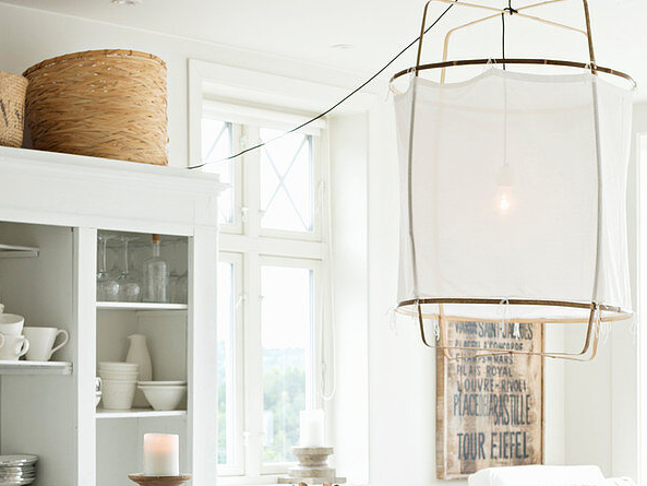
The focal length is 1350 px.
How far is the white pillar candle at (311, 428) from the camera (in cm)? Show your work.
Endpoints: (311, 408), (311, 447)
Real size ~ 16.5 cm
Size in the image = 447 - 408 = 39 px
Depth = focal length * real size / size in the image = 1350 * 16.5 / 39 = 571.2 cm
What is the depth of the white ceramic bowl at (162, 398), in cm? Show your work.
Endpoints: (137, 388), (186, 388)
Real size ~ 17.8 cm
Size in the image = 186 - 137 = 49 px
Depth = focal length * real size / size in the image = 1350 * 17.8 / 49 = 490.4 cm
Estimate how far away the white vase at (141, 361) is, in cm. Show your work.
Endpoints: (131, 334), (143, 383)
Real size ~ 18.3 cm
Size in the image = sqrt((143 - 131)**2 + (383 - 334)**2) = 50 px
Depth = focal length * real size / size in the image = 1350 * 18.3 / 50 = 494.1 cm
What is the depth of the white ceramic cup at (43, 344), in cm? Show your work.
Endpoints: (24, 336), (69, 336)
Real size ~ 15.2 cm
Size in the image = 69 - 24 = 45 px
Depth = focal length * real size / size in the image = 1350 * 15.2 / 45 = 456.0 cm
